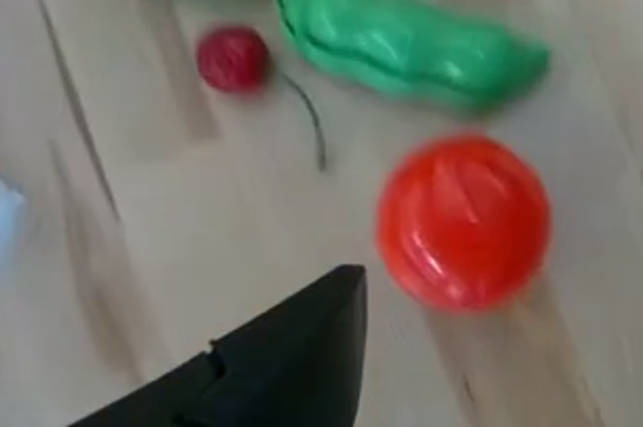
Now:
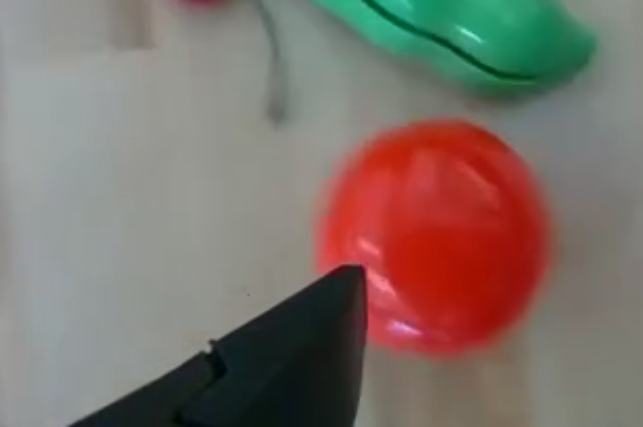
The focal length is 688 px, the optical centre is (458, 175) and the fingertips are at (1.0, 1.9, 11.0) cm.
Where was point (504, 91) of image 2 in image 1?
[490, 106]
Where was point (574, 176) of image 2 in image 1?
[558, 159]
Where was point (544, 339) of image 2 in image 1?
[566, 285]
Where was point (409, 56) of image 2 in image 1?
[411, 96]
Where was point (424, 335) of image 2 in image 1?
[469, 297]
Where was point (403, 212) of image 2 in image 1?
[436, 210]
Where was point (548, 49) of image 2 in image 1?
[512, 67]
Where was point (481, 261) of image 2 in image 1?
[499, 235]
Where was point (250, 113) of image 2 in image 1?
[306, 168]
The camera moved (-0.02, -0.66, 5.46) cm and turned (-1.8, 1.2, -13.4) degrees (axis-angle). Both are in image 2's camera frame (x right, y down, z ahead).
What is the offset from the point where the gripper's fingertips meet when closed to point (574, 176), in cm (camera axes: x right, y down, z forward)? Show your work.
Same point in image 1: (558, 159)
Lens distortion: small
Corrected for the turn = (558, 159) rotated by (1.8, -1.2, 13.4) degrees = (547, 160)
Shift in x = 547 − 574 = -27 px
Pixels from centre = 547 − 458 = 89 px
Depth = (focal length × move right − pixels from centre × move ahead) ÷ shift = (688 × (-0.02) − 89 × 5.46) ÷ (-27) = (-13.76 − 485.94) ÷ (-27) = -499.7 ÷ (-27) = 18.5 cm
Right of the camera = (x − centre x) × depth ÷ focal length = (574 − 458) × 18.5 ÷ 688 = 3.1 cm
Down from the camera = (y − centre y) × depth ÷ focal length = (176 − 175) × 18.5 ÷ 688 = 0.0 cm
Offset = (right, down, depth) − fingertips = (3.1, 0.0, 18.5) − (1.0, 1.9, 11.0) = (2.1, -1.9, 7.5) cm
Is that point where the fingertips would close? no
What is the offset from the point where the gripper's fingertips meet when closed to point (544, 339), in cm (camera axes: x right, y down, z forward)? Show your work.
Same point in image 1: (566, 285)
Lens distortion: small
Corrected for the turn = (566, 285) rotated by (1.8, -1.2, 13.4) degrees = (525, 283)
Shift in y = 283 − 339 = -56 px
Pixels from centre = 283 − 175 = 108 px
Depth = (focal length × move down − pixels from centre × move ahead) ÷ shift = (688 × (-0.66) − 108 × 5.46) ÷ (-56) = (-454.08 − 589.68) ÷ (-56) = -1043.76 ÷ (-56) = 18.6 cm
Right of the camera = (x − centre x) × depth ÷ focal length = (544 − 458) × 18.6 ÷ 688 = 2.3 cm
Down from the camera = (y − centre y) × depth ÷ focal length = (339 − 175) × 18.6 ÷ 688 = 4.4 cm
Offset = (right, down, depth) − fingertips = (2.3, 4.4, 18.6) − (1.0, 1.9, 11.0) = (1.3, 2.5, 7.6) cm
Is that point where the fingertips would close? no
